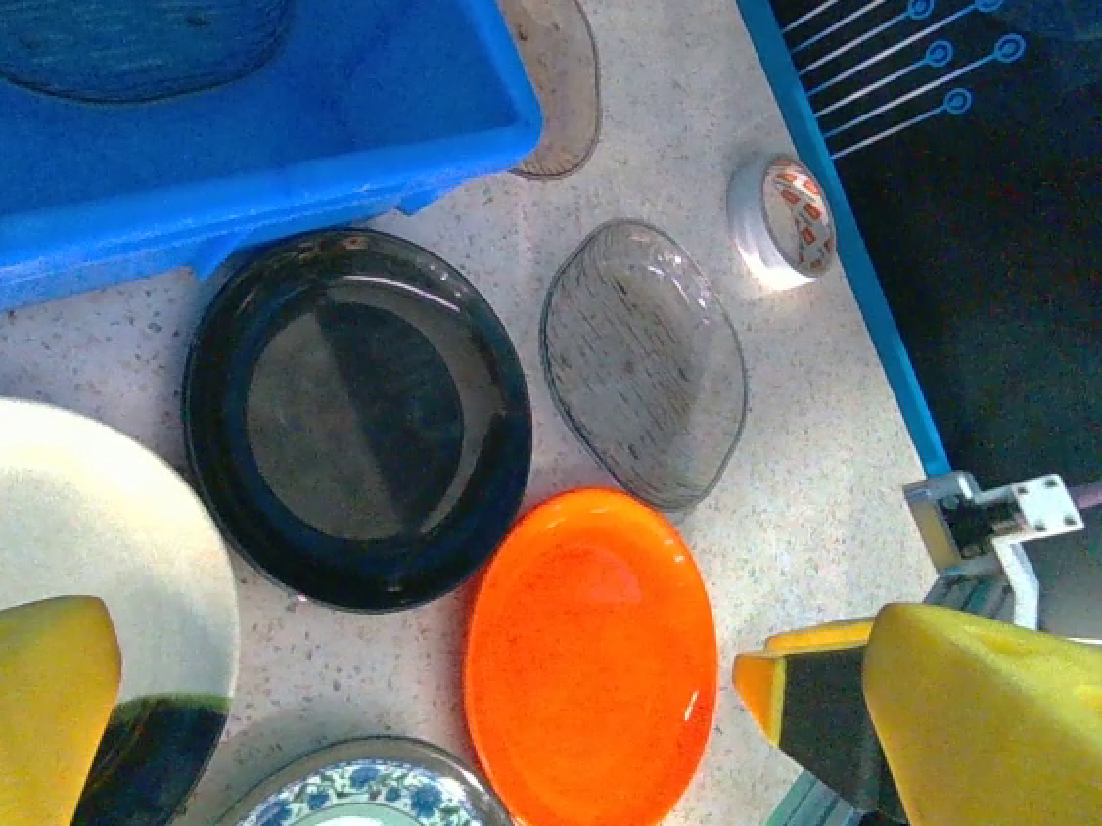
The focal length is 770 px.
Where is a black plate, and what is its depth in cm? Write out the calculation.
Pixel: (357, 402)
Edges: (358, 231), (358, 609)
Size in the image = 609 - 231 = 378 px
True size ~ 14.7 cm
Distance = focal length * true size / size in the image = 770 * 14.7 / 378 = 29.9 cm
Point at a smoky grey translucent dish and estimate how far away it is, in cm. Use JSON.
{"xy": [644, 368], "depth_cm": 42.0}
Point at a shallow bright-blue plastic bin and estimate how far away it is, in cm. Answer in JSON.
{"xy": [0, 196], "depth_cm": 24.9}
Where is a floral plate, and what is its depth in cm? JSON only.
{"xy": [384, 783], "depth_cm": 27.5}
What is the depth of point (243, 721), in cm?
26.1
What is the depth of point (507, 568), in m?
0.325
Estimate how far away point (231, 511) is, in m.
0.260
